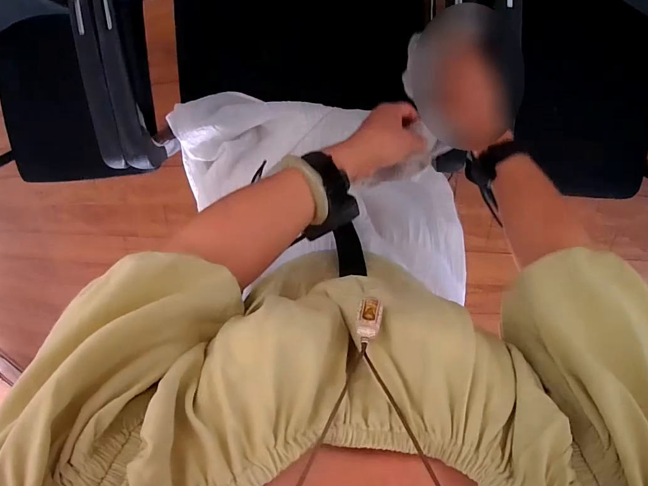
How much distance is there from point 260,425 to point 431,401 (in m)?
0.088

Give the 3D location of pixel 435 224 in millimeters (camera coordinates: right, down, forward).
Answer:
(188, -31, 636)

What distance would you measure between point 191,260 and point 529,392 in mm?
230

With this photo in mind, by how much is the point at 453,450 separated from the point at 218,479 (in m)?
0.111

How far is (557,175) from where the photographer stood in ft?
2.054

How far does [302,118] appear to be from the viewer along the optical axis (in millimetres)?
680

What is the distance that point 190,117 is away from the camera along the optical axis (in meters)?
0.699

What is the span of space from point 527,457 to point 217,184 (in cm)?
71.3

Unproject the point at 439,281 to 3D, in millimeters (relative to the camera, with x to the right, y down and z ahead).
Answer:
(168, 55, 541)

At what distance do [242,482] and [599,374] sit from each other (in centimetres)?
19.3

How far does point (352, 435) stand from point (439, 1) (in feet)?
1.698

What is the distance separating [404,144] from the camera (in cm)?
41.1

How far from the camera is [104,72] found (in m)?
0.508

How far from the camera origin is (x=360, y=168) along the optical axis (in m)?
0.390

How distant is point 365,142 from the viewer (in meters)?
0.389

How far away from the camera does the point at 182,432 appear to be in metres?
0.152

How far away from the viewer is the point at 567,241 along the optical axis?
0.313 meters

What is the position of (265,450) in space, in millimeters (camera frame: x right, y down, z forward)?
(-25, 93, 155)
